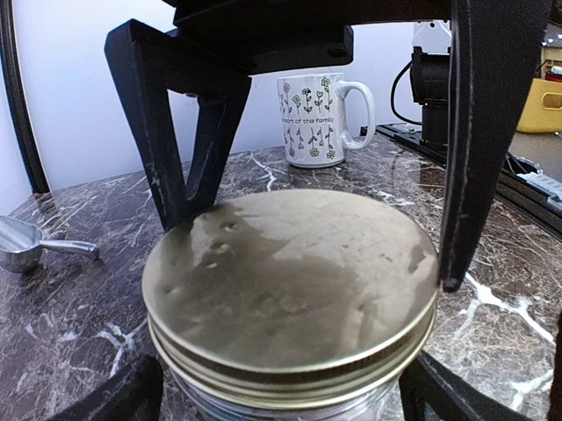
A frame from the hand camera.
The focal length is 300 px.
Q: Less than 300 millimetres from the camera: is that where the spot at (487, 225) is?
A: Yes
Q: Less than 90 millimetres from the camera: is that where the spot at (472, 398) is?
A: Yes
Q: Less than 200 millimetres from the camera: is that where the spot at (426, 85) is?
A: No
